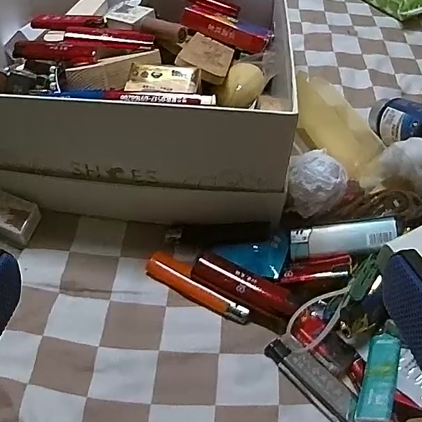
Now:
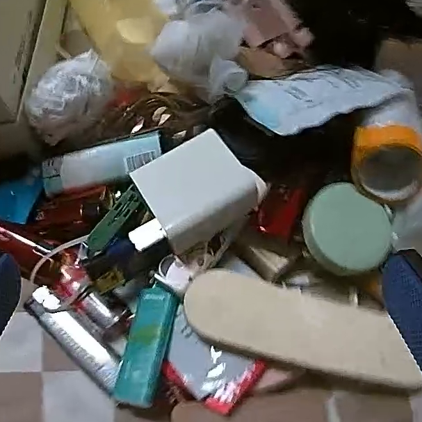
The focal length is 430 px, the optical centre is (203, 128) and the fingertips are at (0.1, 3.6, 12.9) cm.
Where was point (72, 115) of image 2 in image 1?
[331, 195]
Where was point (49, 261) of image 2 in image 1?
[305, 310]
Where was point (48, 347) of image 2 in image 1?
[283, 385]
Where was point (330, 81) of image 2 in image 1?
out of view
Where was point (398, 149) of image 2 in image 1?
out of view
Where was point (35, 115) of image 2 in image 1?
[306, 189]
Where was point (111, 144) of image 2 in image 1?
[357, 223]
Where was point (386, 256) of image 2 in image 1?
out of view
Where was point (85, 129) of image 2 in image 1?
[332, 209]
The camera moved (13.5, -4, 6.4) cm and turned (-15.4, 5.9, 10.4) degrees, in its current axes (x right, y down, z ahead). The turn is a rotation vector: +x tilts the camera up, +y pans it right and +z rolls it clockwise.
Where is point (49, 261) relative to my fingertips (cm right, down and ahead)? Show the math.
Match in image 1: (305, 310)
Lens distortion: too large to triangulate
Estimated depth: about 22.6 cm
Right of the camera: about -8.8 cm
Down from the camera: about 7.5 cm
From the fingertips = (right, down, depth) - fingertips = (-8.8, 7.5, 22.6) - (0.1, 3.6, 12.9) = (-8.9, 3.9, 9.7) cm
Would the fingertips close on that exact spot? no
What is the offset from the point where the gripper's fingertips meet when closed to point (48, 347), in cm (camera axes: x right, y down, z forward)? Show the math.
Match in image 1: (283, 385)
Lens distortion: too large to triangulate
Estimated depth: about 20.9 cm
Right of the camera: about -8.8 cm
Down from the camera: about 12.4 cm
From the fingertips = (right, down, depth) - fingertips = (-8.8, 12.4, 20.9) - (0.1, 3.6, 12.9) = (-8.9, 8.8, 8.0) cm
Would the fingertips close on that exact spot? no
